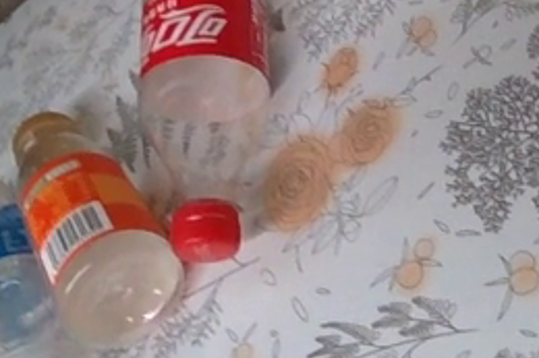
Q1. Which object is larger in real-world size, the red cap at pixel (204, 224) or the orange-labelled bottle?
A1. the orange-labelled bottle

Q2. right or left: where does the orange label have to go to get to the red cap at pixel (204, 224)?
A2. right

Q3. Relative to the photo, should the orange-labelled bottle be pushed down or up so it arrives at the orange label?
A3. up

